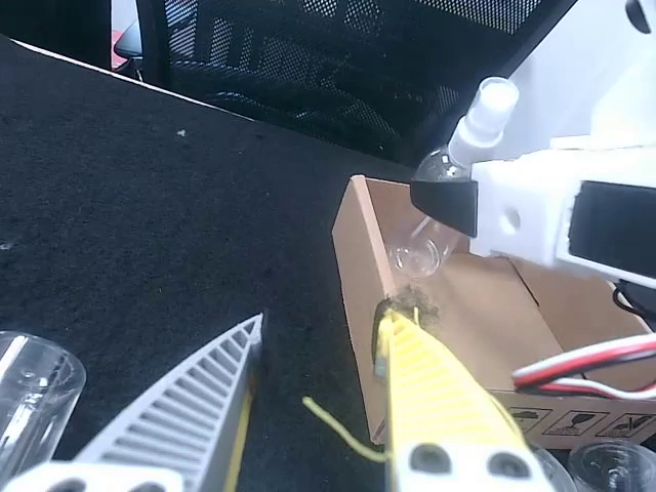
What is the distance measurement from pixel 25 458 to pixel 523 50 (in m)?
0.601

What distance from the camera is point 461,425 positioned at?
8.6cm

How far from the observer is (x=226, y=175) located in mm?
362

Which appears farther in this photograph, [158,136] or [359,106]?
[359,106]

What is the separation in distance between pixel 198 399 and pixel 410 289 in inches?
9.14

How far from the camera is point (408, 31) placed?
22.37 inches

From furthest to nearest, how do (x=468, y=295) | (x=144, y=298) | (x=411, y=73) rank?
(x=411, y=73) → (x=468, y=295) → (x=144, y=298)

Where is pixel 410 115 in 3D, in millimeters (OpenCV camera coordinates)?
(128, -170, 642)

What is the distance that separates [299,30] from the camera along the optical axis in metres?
0.593

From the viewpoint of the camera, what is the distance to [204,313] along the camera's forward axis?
26.0cm

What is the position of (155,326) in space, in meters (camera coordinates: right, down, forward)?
(-0.085, 0.046, 0.246)

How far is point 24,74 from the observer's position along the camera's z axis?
0.389m

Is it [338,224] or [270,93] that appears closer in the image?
[338,224]

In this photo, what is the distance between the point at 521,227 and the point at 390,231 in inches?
6.16

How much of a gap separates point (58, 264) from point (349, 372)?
17.1 centimetres

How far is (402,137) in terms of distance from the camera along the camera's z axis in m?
0.669

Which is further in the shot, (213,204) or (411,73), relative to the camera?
(411,73)

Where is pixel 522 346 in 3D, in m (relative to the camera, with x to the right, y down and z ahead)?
(0.134, 0.070, 0.305)

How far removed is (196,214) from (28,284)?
0.109m

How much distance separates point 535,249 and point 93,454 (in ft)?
0.507

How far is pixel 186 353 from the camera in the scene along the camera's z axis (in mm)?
239

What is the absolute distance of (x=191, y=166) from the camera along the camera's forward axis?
358mm

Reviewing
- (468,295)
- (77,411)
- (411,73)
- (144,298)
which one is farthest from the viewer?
(411,73)
